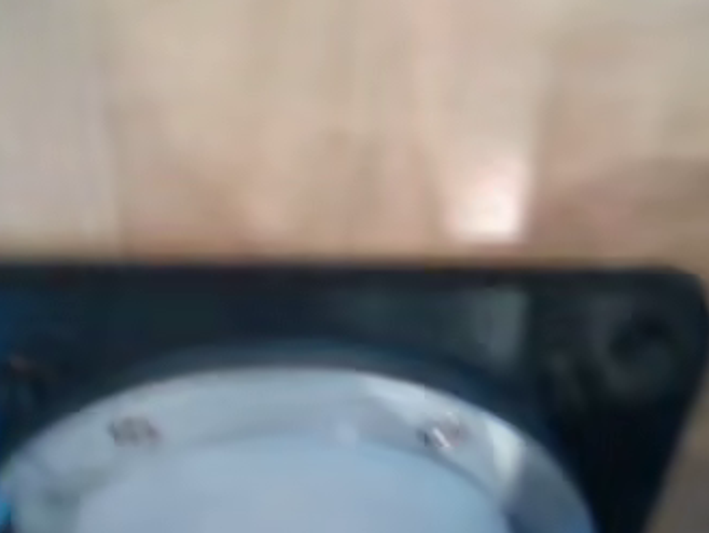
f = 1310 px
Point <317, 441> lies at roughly 22.7 cm from the camera.
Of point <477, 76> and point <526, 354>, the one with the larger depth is point <526, 354>.
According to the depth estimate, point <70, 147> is 20.1 cm from the camera.
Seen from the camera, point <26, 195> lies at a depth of 20.8 cm.
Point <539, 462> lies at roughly 23.5 cm from the camera.
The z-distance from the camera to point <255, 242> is 21.6 cm.
